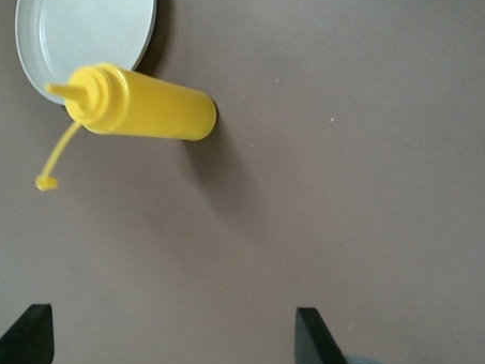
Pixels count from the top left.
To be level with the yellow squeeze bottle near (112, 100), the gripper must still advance 110 mm.
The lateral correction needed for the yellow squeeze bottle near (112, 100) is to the left.
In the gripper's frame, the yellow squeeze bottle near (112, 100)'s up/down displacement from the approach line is 89 mm up.
